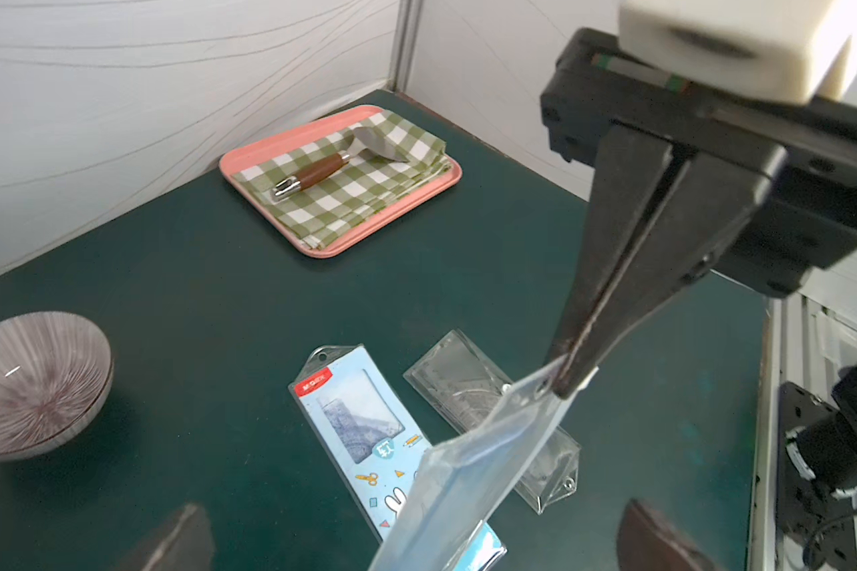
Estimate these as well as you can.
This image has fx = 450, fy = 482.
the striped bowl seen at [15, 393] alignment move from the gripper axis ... 312 mm to the left / 150 mm down.
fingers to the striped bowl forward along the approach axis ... 215 mm.
